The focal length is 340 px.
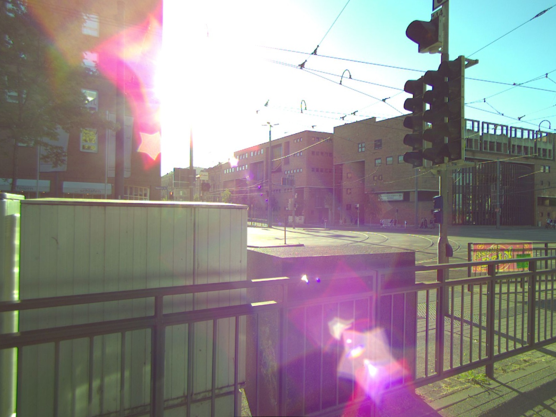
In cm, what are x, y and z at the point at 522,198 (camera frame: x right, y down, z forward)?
(4972, -182, 7013)

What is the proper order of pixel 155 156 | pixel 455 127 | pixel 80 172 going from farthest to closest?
pixel 155 156 > pixel 80 172 > pixel 455 127

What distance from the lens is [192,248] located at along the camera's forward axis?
15202 millimetres

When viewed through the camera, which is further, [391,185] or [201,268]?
[391,185]

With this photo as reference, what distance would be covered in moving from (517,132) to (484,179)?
57.8ft

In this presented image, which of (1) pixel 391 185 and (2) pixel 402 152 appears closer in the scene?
(2) pixel 402 152

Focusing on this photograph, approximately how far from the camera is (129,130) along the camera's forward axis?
73.2 feet

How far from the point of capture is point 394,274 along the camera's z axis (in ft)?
29.3

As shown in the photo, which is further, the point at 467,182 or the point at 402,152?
the point at 467,182

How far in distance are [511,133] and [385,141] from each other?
28681 mm

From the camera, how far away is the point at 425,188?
64.1 m

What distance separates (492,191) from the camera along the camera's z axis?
59.1 metres

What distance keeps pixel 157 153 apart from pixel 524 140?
259 ft

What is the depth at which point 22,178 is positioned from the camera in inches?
903

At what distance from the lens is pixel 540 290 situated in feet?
22.2

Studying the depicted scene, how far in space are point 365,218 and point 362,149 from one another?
45.4 feet

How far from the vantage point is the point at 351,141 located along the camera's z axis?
73.5m

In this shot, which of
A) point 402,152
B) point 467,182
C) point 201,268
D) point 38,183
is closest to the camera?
point 402,152

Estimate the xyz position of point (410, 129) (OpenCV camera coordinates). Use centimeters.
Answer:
(209, -120, 545)

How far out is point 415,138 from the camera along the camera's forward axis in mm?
5273

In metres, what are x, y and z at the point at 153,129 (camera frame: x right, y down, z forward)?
(-10.01, -6.05, 27.33)

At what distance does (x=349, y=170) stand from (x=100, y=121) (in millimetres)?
65300

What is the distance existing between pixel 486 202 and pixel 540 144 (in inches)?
977
